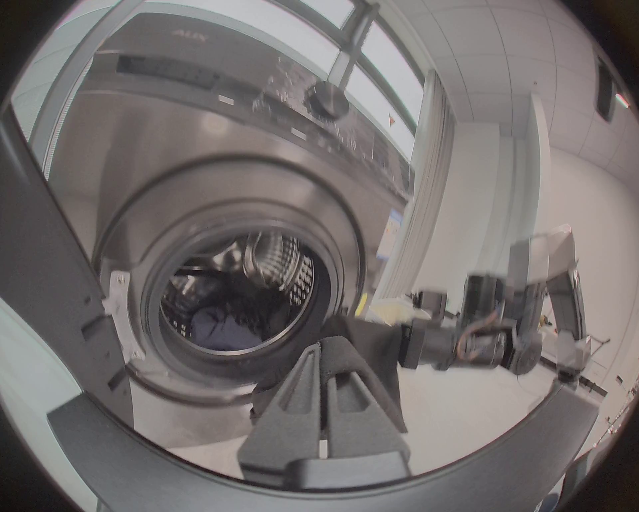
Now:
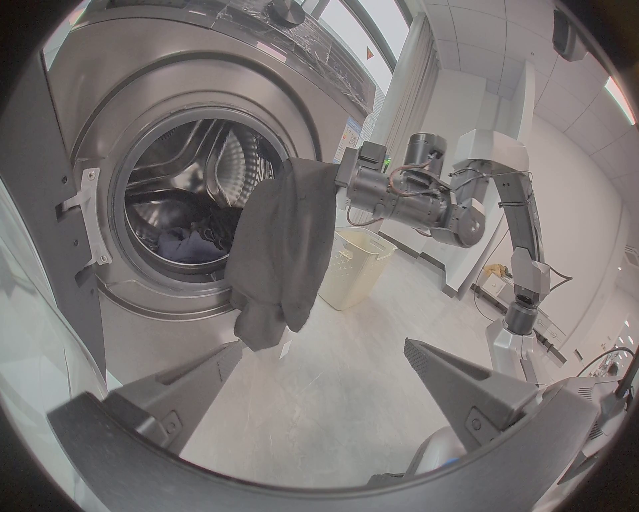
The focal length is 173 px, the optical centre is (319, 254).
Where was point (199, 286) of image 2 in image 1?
[232, 383]
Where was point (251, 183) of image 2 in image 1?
[287, 259]
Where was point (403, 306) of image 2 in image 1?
[438, 380]
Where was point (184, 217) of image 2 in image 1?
[219, 291]
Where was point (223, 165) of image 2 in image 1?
[260, 243]
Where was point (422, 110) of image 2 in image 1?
[445, 168]
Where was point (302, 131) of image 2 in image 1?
[347, 233]
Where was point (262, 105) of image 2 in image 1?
[308, 212]
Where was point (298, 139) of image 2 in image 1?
[343, 242]
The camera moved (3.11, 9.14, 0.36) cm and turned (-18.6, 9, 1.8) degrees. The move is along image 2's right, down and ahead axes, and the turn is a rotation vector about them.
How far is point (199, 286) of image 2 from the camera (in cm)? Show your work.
In image 1: (232, 383)
Lens distortion: too large to triangulate
Depth ≈ 28.9 cm
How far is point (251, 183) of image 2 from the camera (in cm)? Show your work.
In image 1: (287, 259)
Lens distortion: too large to triangulate
Depth ≈ 56.9 cm
